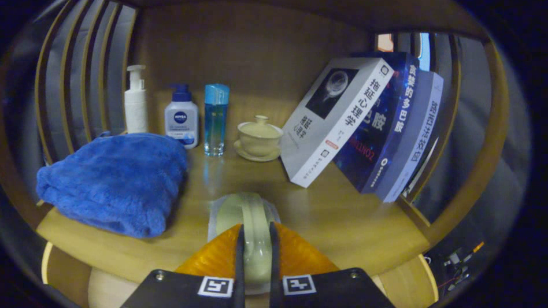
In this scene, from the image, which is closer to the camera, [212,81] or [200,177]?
[200,177]

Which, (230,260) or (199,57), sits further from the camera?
(199,57)

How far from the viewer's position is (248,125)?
318 mm

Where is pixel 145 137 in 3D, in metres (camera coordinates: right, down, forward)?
(-0.181, -0.027, 0.224)

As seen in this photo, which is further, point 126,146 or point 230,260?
point 126,146

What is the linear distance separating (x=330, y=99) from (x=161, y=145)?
0.851 feet

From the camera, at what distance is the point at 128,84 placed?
28.1 centimetres

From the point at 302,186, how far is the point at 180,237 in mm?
192

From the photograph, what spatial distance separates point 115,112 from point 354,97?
1.353 feet

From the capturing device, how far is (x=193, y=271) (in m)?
0.066

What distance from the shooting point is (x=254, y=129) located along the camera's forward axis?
30.7 centimetres

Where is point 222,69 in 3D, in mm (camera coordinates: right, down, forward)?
(-98, -195, 332)

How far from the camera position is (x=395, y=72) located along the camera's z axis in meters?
0.210

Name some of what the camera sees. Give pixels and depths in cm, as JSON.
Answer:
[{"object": "blue towel", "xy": [116, 181], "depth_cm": 13.1}, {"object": "bench", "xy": [346, 218], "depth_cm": 23.1}, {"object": "pale ceramic cup", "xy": [247, 224], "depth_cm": 13.1}]

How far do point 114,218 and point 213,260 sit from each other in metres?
0.114

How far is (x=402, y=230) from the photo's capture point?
211 millimetres

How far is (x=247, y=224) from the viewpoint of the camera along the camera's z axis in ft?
0.430

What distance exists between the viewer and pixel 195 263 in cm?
7.4
